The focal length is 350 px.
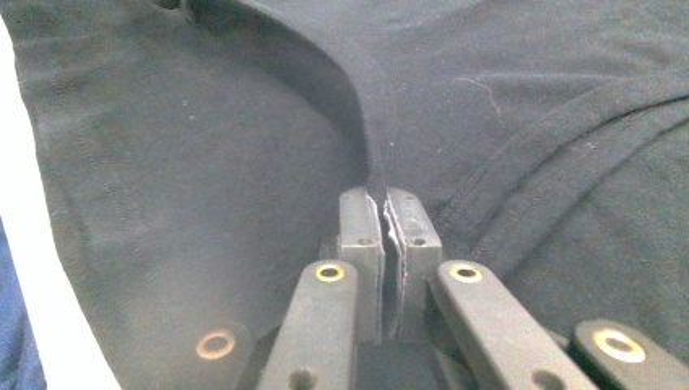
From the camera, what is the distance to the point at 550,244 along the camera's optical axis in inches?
4.62

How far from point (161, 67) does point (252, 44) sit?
0.050 meters

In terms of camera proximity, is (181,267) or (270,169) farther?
(270,169)

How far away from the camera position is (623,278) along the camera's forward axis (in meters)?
0.107

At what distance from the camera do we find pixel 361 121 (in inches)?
6.11

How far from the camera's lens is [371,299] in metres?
0.077

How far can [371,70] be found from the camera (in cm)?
17.4

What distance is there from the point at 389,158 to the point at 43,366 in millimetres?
146

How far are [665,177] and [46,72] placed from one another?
11.28 inches

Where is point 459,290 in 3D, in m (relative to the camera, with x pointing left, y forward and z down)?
(-0.021, 0.065, 0.018)

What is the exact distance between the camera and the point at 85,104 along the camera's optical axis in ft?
0.563

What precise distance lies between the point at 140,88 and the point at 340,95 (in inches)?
4.07

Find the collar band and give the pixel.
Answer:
(358, 104)

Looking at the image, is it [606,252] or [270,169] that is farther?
[270,169]

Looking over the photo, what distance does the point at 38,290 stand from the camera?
0.437ft

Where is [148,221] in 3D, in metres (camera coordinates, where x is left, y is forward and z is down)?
(0.073, 0.131, 0.010)

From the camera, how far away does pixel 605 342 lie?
0.053m

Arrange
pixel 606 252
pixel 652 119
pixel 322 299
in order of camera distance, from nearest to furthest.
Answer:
pixel 322 299, pixel 606 252, pixel 652 119
